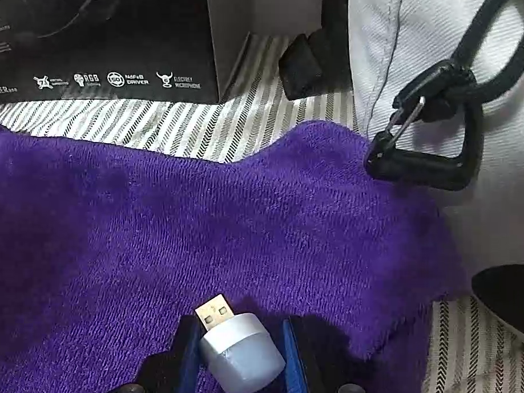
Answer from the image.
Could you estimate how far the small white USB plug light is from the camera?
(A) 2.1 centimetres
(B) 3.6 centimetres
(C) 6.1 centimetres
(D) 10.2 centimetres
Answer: (D) 10.2 centimetres
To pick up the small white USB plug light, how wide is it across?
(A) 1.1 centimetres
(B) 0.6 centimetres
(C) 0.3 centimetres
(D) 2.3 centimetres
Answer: (D) 2.3 centimetres
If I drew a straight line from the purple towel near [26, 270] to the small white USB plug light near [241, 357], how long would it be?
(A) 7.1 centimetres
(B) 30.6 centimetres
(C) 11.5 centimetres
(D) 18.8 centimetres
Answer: (C) 11.5 centimetres
